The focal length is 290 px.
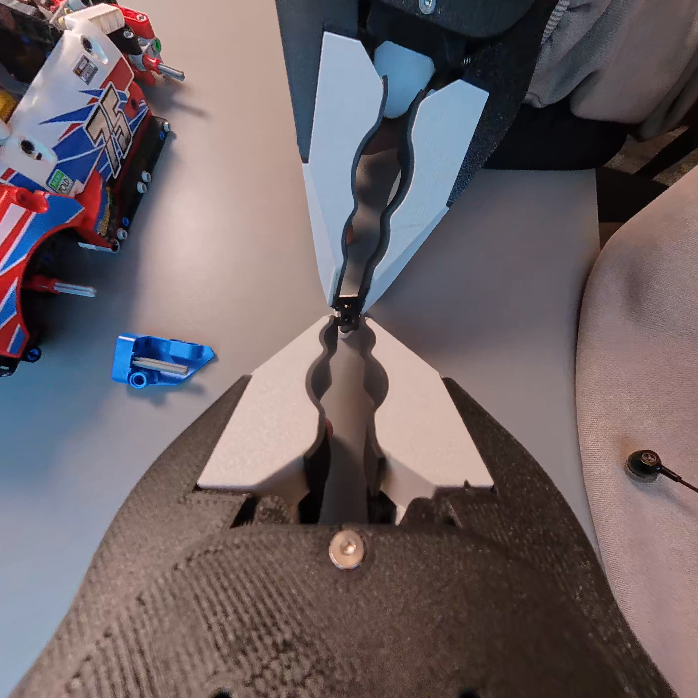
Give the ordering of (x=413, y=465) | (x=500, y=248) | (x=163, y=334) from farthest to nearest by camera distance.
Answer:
1. (x=500, y=248)
2. (x=163, y=334)
3. (x=413, y=465)

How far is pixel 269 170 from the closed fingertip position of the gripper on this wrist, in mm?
122

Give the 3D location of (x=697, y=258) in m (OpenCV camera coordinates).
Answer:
(0.185, -0.048, 0.155)

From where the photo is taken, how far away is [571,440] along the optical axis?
176mm

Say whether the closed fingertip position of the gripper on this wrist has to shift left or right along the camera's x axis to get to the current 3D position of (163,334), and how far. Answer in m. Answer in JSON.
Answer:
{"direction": "left", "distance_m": 0.098}

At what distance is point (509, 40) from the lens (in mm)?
106

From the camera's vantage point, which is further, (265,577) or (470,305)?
(470,305)

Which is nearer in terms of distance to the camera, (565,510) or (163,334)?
(565,510)

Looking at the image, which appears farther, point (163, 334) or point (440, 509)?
point (163, 334)

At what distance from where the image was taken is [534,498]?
0.06m

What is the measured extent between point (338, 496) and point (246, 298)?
4.62 inches

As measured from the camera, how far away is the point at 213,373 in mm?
153

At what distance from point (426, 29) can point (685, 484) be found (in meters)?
0.22

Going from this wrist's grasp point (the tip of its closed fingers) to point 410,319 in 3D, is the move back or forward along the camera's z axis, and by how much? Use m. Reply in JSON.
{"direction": "forward", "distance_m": 0.028}

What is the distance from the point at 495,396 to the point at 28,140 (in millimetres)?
255

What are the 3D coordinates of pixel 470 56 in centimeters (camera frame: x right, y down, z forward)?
(4.7, -11.2, 11.2)

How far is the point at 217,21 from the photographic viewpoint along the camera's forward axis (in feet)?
0.72

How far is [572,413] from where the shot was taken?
7.14 inches

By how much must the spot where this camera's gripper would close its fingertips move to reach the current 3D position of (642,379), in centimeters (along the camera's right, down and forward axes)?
(16.0, 3.1, 0.7)

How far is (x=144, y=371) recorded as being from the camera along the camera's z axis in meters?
0.14

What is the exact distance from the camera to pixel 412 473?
67 millimetres

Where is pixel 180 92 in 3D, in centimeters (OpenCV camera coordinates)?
(-11.3, -17.2, 19.7)

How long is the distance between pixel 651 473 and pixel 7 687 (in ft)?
0.94

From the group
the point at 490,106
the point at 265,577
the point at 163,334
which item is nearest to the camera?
the point at 265,577

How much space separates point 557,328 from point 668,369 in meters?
0.06

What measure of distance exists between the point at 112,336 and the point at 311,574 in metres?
0.16

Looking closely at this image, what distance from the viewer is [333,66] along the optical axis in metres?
0.11
